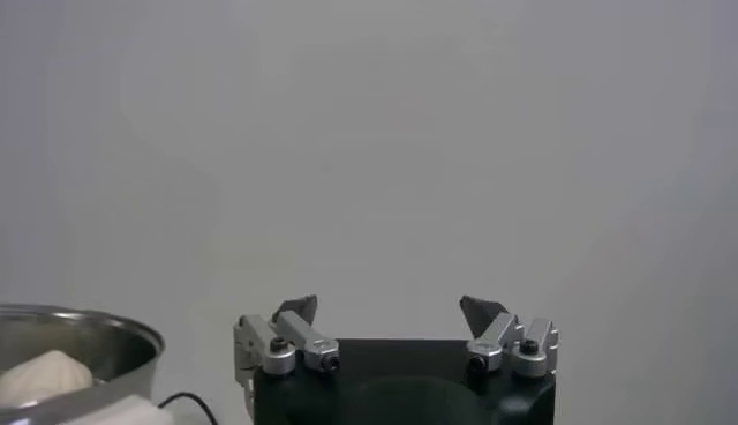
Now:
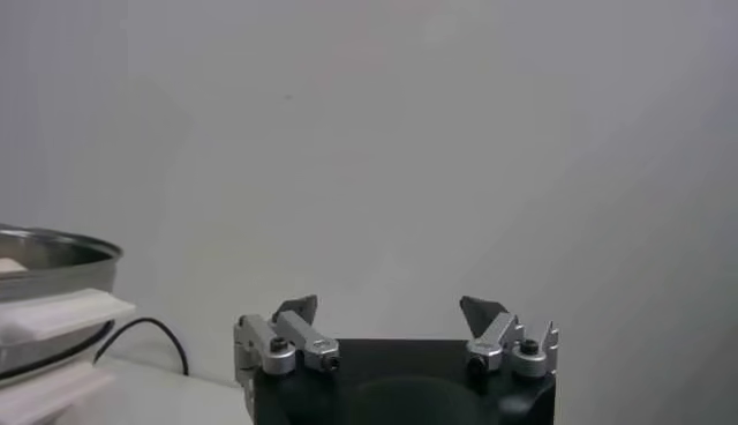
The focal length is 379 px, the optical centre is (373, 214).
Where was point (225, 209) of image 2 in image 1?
[265, 279]
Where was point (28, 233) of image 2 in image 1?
[80, 316]
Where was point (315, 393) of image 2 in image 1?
on the gripper
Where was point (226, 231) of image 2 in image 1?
[265, 302]
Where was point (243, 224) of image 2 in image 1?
[283, 295]
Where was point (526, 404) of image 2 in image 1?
on the gripper
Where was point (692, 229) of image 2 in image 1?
out of view
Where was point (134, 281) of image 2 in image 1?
[174, 349]
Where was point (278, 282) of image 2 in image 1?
hidden
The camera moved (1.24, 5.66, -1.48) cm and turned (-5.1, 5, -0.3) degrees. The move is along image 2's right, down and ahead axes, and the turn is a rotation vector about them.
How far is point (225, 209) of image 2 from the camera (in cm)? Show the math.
In image 1: (265, 279)
Lens distortion: small
Without the rotation = (265, 279) rotated by (5.1, -5, 0.3) degrees = (229, 245)
Disparity in y = 245 - 209 = 36 px
Pixels from centre = 245 - 214 = 31 px
Depth = (focal length × move down - pixels from centre × move ahead) / disparity = (379 × 5.66 - 31 × (-1.48)) / 36 = (2145.14 - (-45.88)) / 36 = 2191.02 / 36 = 60.9 cm
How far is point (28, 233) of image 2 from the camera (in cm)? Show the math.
In image 1: (80, 316)
Lens distortion: small
Without the rotation = (80, 316) rotated by (5.1, -5, 0.3) degrees = (30, 285)
Disparity in y = 285 - 233 = 52 px
Pixels from centre = 285 - 214 = 71 px
Depth = (focal length × move down - pixels from centre × move ahead) / disparity = (379 × 5.66 - 71 × (-1.48)) / 52 = (2145.14 - (-105.08)) / 52 = 2250.22 / 52 = 43.3 cm
